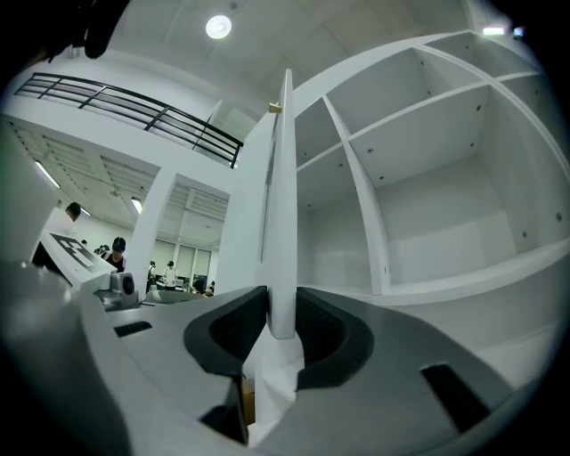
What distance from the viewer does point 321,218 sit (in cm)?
54.7

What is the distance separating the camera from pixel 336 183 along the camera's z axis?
402 mm

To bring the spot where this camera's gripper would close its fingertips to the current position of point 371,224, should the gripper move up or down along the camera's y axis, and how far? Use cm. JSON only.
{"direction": "up", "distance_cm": 5.0}

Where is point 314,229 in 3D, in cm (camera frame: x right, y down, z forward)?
(13.5, 2.7, 55.5)

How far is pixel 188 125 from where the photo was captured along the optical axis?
1.72 metres

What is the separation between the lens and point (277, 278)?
0.10 m

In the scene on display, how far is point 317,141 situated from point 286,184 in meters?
0.61

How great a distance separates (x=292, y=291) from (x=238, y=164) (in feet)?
7.42

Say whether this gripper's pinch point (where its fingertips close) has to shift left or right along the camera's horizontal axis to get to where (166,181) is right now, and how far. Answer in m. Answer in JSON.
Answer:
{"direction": "left", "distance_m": 1.347}

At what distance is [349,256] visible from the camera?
418 mm

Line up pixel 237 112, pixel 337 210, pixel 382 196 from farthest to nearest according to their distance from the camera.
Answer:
pixel 237 112
pixel 337 210
pixel 382 196

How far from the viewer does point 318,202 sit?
51.4 centimetres

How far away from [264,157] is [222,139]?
1.58m

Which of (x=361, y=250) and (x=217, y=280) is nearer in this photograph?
(x=361, y=250)

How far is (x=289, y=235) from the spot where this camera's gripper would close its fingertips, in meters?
0.04

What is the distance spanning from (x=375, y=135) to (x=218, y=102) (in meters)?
3.87

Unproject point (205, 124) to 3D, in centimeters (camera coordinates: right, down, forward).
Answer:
(-138.8, -177.5, 191.3)

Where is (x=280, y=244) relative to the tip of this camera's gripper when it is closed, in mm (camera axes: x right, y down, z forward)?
(6, -36, -2)

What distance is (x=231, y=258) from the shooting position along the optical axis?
1190 millimetres

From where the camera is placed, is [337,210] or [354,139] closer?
[354,139]

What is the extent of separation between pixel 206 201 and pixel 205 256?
456.2 cm

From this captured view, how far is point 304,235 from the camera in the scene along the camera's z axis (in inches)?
20.38

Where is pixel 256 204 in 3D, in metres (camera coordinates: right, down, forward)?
(-0.215, -0.150, 1.080)

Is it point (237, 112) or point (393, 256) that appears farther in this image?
point (237, 112)

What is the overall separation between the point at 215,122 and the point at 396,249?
13.962 ft

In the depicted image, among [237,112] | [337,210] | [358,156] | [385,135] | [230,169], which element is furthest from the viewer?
[237,112]

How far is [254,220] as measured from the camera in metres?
1.03
